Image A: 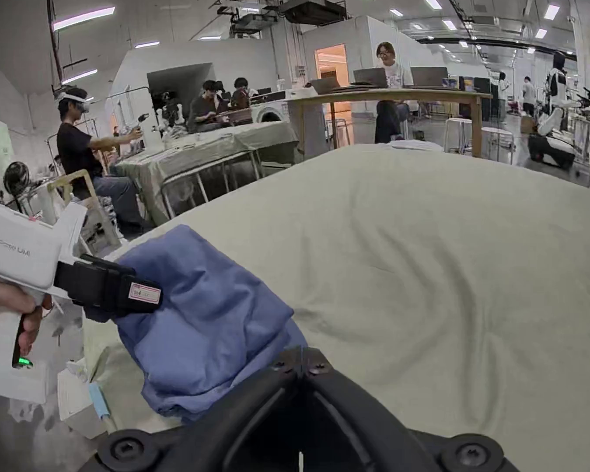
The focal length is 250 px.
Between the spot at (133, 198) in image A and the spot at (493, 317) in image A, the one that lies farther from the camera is the spot at (133, 198) in image A.
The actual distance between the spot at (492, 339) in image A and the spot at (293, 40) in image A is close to 8.22 metres.
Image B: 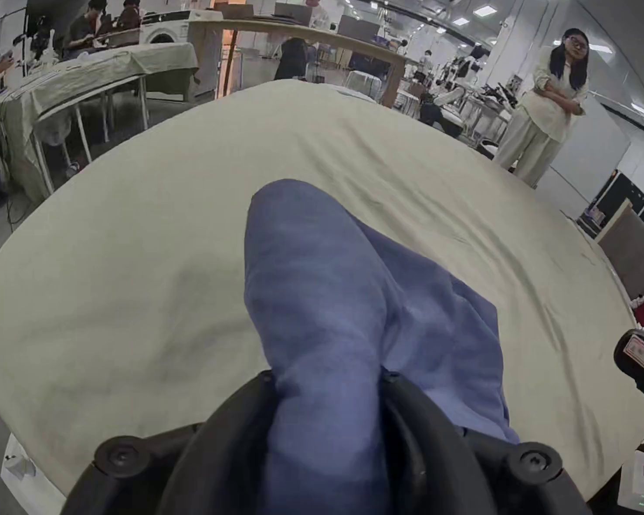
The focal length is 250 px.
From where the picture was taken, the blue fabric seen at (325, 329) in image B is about 0.09 metres away.
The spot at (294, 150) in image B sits 0.37 metres from the camera.
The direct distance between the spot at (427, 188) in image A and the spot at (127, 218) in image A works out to 2.02 metres.
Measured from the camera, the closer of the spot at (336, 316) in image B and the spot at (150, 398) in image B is the spot at (336, 316) in image B.
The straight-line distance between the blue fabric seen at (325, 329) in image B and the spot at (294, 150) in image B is 0.34 metres.
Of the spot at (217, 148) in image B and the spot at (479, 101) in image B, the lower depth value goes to the spot at (217, 148) in image B.
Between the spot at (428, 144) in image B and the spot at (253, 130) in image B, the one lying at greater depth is the spot at (428, 144) in image B.
